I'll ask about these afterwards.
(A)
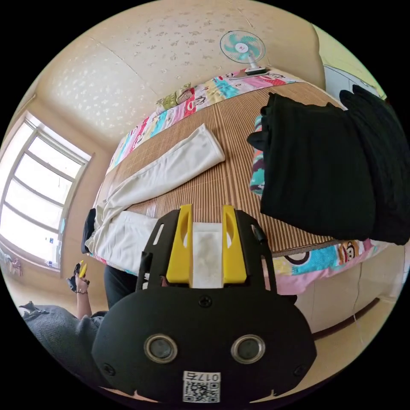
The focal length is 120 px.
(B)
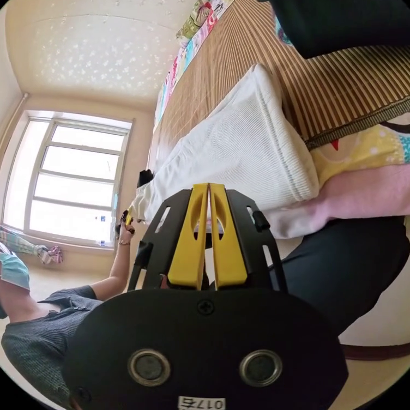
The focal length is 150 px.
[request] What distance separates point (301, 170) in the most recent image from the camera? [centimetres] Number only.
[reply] 13
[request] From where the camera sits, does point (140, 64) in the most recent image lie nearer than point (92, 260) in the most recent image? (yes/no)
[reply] yes
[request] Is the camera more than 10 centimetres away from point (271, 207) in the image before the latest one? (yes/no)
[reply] yes
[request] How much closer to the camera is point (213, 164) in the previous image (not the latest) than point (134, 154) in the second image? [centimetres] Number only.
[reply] 161
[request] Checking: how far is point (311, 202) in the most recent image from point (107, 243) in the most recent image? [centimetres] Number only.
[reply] 228
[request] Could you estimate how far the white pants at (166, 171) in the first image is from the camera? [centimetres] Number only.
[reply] 47
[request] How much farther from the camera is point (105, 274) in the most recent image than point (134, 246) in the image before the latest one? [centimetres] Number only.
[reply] 130
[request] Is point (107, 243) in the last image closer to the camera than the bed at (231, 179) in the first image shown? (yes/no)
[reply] no
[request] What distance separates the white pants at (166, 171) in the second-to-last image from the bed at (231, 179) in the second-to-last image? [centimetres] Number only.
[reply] 28
